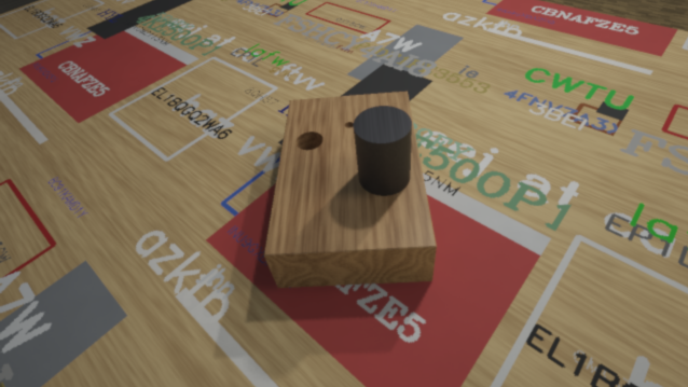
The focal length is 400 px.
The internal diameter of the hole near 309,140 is 1.9 cm.
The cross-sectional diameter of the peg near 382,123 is 3.1 cm.
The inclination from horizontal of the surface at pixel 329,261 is 90 deg.
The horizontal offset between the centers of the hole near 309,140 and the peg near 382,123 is 6.1 cm.
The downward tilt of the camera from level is 49 deg.
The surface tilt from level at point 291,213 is 0 deg.
